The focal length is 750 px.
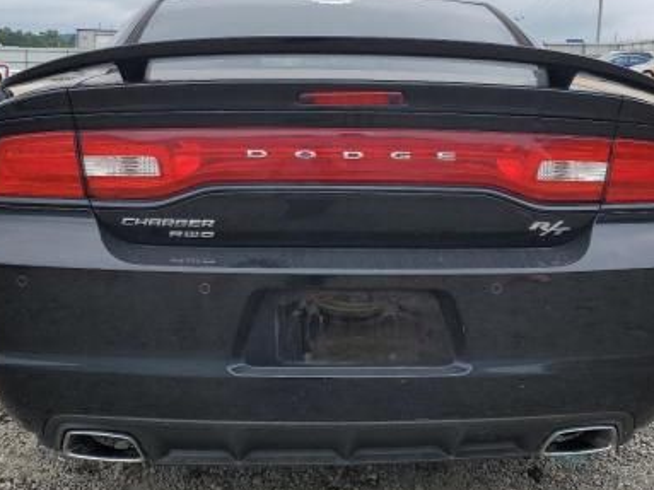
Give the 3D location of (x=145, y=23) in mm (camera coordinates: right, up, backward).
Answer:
(-678, 832, -2797)

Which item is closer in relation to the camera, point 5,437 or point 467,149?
point 467,149

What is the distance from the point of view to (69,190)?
176 centimetres

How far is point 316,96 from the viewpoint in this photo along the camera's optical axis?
67.2 inches

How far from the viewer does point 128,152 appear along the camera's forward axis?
5.66 ft

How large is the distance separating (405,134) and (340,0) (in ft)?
5.01

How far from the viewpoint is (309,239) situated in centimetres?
174

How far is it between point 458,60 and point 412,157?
17.1 inches

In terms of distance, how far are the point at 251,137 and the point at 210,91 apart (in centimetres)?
14

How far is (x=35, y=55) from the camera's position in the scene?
54354 mm

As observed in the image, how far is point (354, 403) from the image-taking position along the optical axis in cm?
175

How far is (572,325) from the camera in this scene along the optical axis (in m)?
1.77

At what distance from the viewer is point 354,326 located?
1768mm

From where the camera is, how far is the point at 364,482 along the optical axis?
2491 millimetres

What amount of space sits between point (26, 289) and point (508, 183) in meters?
1.14

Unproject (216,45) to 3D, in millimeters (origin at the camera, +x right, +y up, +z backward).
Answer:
(-258, 465, -1739)

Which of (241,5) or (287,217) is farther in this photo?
(241,5)

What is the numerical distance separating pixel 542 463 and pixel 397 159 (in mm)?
1450

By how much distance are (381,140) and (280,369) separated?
1.88 ft

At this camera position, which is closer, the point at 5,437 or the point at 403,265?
the point at 403,265

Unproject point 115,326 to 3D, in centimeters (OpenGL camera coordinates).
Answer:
(-48, -19, -174)
